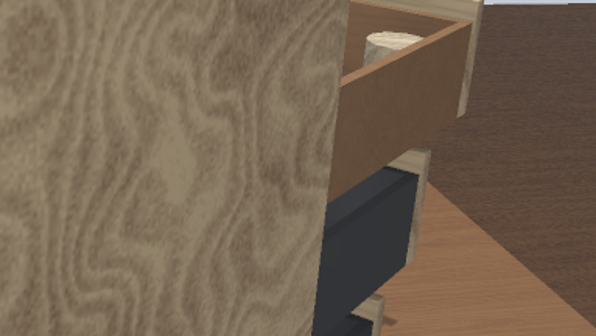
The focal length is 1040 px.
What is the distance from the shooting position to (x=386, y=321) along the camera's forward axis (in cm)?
94.7

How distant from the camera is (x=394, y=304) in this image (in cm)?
97.8

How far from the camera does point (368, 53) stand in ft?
2.559

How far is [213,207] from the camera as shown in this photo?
0.489 meters
